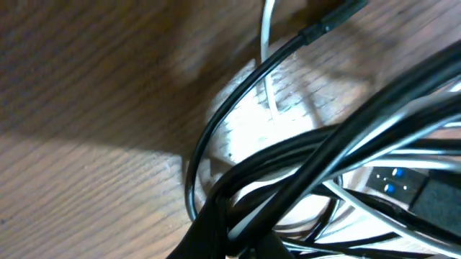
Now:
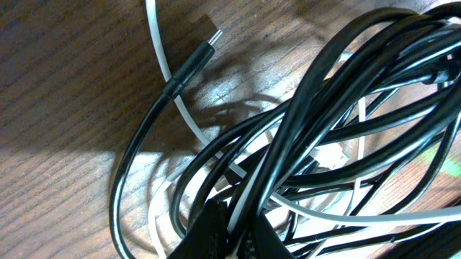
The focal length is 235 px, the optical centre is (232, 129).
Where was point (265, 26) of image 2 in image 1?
[402, 0]
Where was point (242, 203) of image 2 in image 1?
moved
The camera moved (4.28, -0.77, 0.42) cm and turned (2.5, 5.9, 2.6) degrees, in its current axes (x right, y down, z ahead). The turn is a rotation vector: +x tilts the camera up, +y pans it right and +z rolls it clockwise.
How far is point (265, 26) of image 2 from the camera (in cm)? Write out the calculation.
In image 1: (402, 0)
Lens distortion: small
With the camera's turn undone = (402, 0) rotated by (-2.5, -5.9, -2.6) degrees = (359, 14)
Shift in x = 359 - 265 = 94 px
Pixels from centre = 359 - 232 = 127 px
Depth = (focal length * move right - pixels from centre * move ahead) / shift = (235 * 4.28 - 127 * 0.42) / 94 = (1005.8 - 53.34) / 94 = 952.46 / 94 = 10.1 cm
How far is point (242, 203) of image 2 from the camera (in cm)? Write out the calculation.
In image 1: it moved, so can't triangulate
Depth by eye: about 7.7 cm
